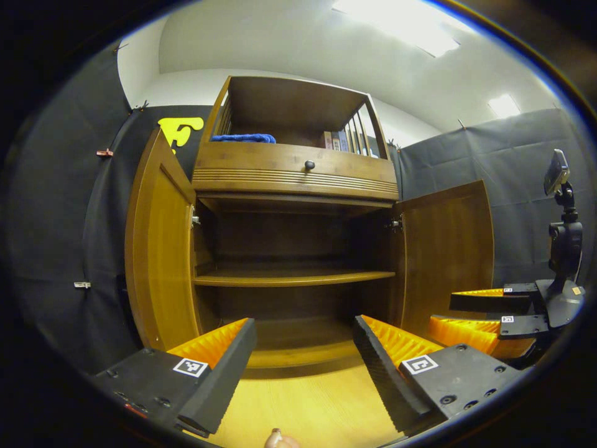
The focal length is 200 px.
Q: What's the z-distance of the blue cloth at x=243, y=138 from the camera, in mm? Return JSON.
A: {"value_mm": 477}
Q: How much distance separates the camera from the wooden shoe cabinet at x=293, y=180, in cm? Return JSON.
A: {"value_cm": 44}
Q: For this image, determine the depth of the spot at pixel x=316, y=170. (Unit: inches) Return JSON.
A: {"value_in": 18}
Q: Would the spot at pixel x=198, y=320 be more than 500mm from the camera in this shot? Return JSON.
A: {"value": false}
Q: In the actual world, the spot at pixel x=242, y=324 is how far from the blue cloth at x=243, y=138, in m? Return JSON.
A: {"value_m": 0.50}
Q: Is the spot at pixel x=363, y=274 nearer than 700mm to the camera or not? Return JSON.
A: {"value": true}
